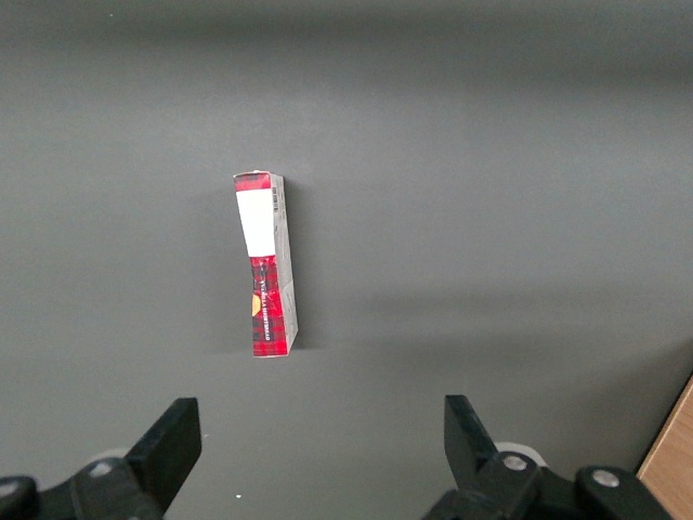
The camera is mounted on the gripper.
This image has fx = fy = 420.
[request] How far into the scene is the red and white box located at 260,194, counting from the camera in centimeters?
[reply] about 44 centimetres
